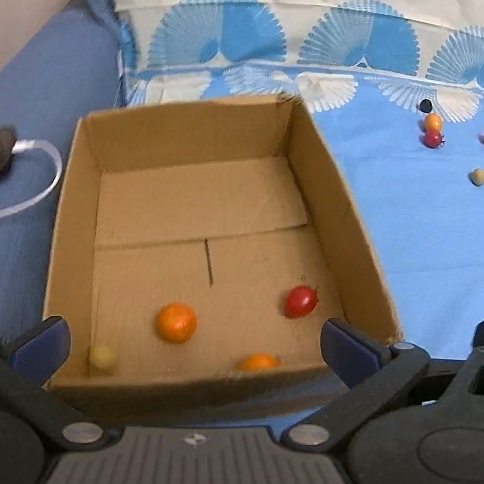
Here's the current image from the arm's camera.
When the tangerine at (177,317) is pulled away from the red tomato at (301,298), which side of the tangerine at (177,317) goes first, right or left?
left

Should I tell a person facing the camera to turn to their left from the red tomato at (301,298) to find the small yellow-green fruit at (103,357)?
no

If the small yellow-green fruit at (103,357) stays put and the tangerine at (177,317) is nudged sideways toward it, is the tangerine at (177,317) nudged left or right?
left

